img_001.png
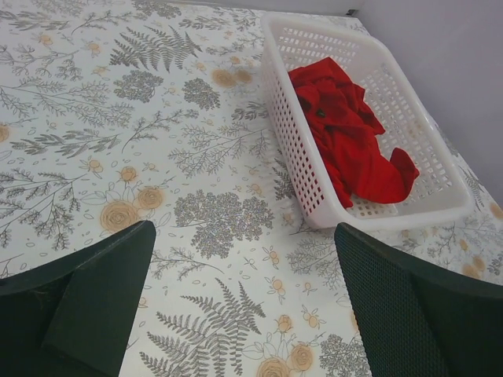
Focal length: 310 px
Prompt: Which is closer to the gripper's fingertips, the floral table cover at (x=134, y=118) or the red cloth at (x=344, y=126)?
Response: floral table cover

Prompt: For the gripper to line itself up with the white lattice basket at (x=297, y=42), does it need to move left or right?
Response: right

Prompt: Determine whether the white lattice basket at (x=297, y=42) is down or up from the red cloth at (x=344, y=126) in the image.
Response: up

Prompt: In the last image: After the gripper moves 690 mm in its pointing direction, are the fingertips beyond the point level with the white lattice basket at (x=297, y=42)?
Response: Yep

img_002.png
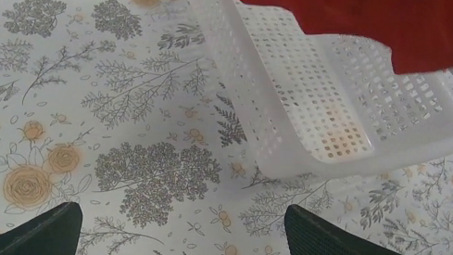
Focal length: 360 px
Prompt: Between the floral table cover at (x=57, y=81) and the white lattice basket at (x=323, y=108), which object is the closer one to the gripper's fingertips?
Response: floral table cover

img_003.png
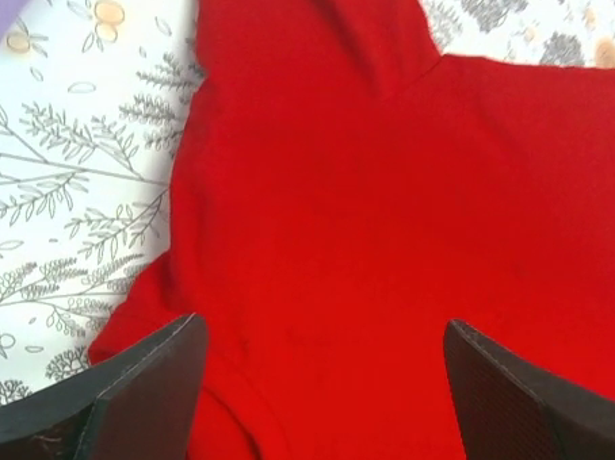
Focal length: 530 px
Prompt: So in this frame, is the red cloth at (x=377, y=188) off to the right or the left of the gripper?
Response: right

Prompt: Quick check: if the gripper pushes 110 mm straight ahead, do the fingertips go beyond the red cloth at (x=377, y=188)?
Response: Nope

